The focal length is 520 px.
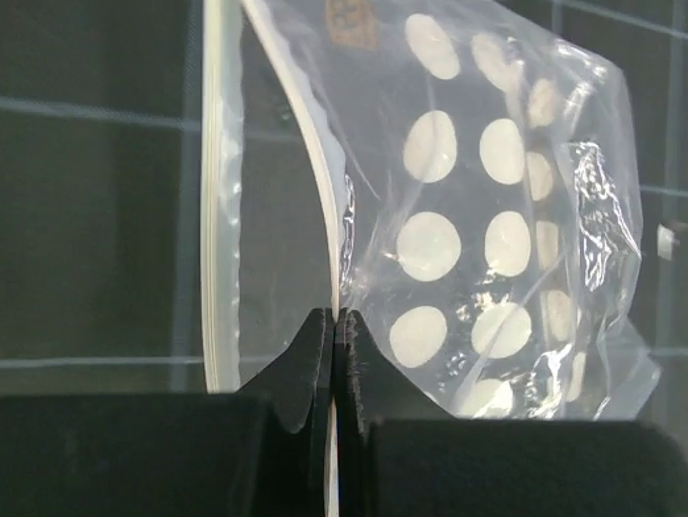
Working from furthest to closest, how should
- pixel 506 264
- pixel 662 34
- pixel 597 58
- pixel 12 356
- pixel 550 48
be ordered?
pixel 662 34
pixel 597 58
pixel 550 48
pixel 506 264
pixel 12 356

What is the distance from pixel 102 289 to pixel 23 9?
122 mm

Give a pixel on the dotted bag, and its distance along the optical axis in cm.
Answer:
[488, 212], 24.7 cm

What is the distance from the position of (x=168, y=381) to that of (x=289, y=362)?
156 mm

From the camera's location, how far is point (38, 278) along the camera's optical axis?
218 mm

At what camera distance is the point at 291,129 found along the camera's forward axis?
0.840 feet

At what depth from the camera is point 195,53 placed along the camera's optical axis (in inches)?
9.47

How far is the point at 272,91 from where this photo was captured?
253mm

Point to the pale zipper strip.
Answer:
(222, 186)

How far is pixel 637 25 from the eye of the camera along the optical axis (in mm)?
335

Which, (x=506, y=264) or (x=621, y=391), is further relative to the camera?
(x=621, y=391)

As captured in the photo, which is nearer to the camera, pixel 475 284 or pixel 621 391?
pixel 475 284

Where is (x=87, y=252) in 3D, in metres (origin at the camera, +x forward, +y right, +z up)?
(0.225, -0.112, 0.003)

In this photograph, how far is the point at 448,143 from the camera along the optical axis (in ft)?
0.795

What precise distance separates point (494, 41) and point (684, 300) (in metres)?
0.225

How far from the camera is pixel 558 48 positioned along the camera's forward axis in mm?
305

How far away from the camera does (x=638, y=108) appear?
33.6 centimetres

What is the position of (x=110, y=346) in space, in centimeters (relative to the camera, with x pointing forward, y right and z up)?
(22.8, -10.4, -3.9)

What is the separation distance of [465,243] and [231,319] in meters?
0.116
